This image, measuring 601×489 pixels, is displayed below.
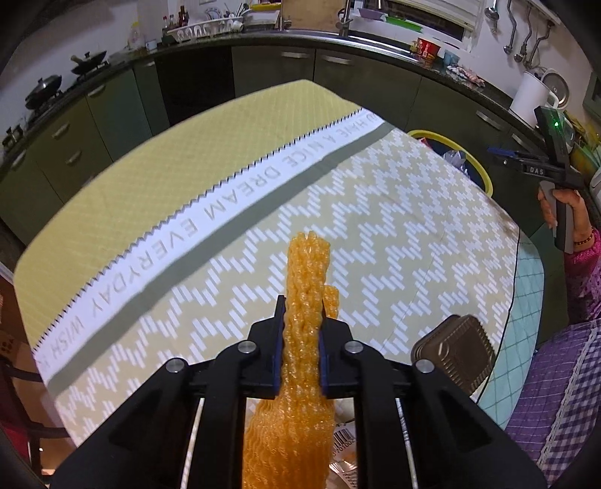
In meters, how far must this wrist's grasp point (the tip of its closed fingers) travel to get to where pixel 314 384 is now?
0.058

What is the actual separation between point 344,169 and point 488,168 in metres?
0.883

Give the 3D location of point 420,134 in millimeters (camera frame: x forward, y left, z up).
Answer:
(443, -287, 263)

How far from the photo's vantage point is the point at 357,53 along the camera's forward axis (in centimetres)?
59.2

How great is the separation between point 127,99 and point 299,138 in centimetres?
157.7

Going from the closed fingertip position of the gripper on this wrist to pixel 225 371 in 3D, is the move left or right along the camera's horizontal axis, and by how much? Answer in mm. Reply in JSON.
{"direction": "left", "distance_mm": 23}

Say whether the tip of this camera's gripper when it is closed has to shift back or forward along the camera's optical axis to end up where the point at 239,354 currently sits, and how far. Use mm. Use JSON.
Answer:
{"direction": "back", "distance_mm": 59}

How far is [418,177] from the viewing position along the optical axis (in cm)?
26.8

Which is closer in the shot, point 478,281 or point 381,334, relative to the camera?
point 381,334

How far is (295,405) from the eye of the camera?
7.1 cm

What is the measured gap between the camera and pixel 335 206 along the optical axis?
0.748ft

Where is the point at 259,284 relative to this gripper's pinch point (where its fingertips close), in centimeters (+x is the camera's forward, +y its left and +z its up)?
(4.9, 3.0, 0.5)

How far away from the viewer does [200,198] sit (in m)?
0.225

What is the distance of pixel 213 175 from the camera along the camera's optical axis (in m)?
0.242

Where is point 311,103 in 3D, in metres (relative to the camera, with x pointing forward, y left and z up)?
(0.343, -0.022, 0.246)

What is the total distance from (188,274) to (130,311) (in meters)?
0.065

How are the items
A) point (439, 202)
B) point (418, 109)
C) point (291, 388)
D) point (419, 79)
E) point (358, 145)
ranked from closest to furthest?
point (291, 388) → point (439, 202) → point (358, 145) → point (419, 79) → point (418, 109)

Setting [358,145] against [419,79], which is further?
[419,79]

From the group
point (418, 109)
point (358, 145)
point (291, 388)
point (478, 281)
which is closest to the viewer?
point (291, 388)

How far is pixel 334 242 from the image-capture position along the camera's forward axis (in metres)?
0.205

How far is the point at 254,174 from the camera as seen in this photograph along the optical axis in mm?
247

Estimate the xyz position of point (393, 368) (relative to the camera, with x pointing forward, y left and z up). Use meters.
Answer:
(0.069, -0.034, -0.043)

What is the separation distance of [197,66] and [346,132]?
1083mm

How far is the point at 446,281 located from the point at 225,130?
32.5 cm

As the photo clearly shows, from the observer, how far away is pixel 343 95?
2.498 feet

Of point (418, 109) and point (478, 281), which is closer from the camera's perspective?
point (478, 281)

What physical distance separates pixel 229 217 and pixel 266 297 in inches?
3.45
